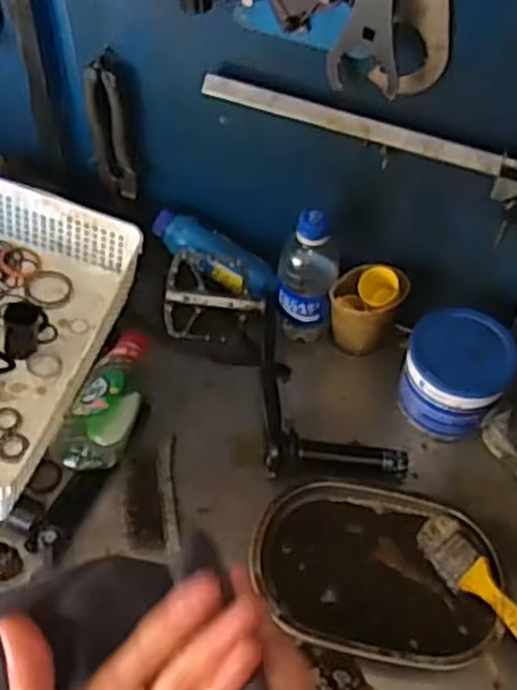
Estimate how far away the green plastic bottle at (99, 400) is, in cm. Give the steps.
Edges: (140, 332), (78, 471)
Actual size ≈ 15.0 cm
Size in pixels = √((140 - 78)² + (471 - 332)²) = 152 px
Focal length ≈ 750 px
Distance from the camera = focal length · actual size / size in pixels = 750 · 15.0 / 152 = 74.0 cm
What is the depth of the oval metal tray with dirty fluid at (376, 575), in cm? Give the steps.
Edges: (255, 530), (504, 583)
Actual size ≈ 22.4 cm
Size in pixels = √((504 - 255)² + (583 - 530)²) = 255 px
Distance from the camera = focal length · actual size / size in pixels = 750 · 22.4 / 255 = 65.9 cm
